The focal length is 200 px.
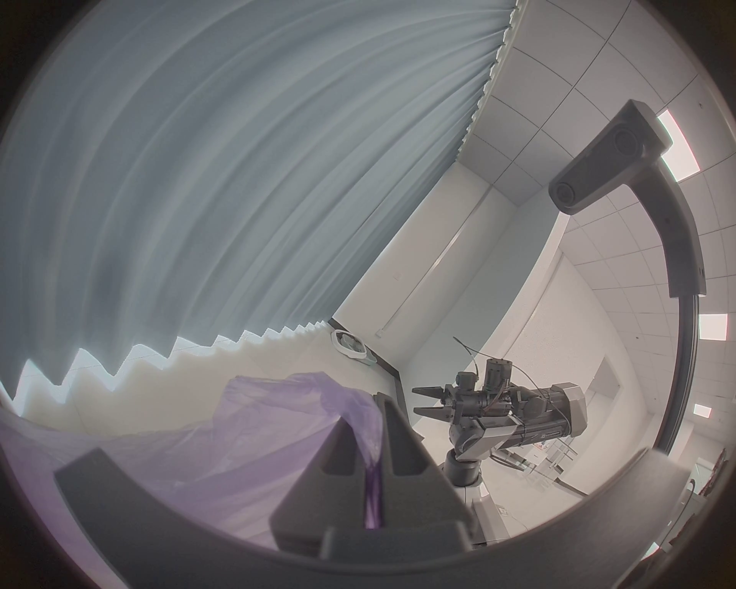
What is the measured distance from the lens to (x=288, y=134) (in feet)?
1.432

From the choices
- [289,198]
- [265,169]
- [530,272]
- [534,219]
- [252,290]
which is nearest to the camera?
[265,169]

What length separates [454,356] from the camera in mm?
1360

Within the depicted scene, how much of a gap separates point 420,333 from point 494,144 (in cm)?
225.6

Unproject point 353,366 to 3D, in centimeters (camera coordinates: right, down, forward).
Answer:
(-12.1, 62.6, 166.2)

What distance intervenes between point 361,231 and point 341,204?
40.8 cm

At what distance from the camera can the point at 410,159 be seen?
1.146 metres

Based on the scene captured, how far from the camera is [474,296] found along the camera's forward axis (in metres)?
1.753

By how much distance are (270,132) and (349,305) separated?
190.6 cm

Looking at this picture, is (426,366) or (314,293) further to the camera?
(426,366)

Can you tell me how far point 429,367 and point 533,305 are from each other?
5.201 feet

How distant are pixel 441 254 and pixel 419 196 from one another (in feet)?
2.249

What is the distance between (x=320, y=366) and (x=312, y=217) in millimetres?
968

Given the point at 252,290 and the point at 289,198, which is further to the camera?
the point at 252,290

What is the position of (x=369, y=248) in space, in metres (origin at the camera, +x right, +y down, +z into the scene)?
(0.019, -0.398, 1.683)

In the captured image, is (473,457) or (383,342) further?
(383,342)

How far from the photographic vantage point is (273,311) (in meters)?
1.048

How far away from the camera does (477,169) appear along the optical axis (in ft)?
6.647

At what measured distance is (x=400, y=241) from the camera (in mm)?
2205

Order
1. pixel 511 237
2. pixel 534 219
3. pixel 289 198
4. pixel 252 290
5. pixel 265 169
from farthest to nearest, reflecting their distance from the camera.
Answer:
pixel 511 237 → pixel 534 219 → pixel 252 290 → pixel 289 198 → pixel 265 169

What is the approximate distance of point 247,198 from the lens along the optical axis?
0.457 m

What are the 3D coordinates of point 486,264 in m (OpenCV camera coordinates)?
(1.328, -0.335, 1.993)

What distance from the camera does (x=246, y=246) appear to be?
0.618 meters
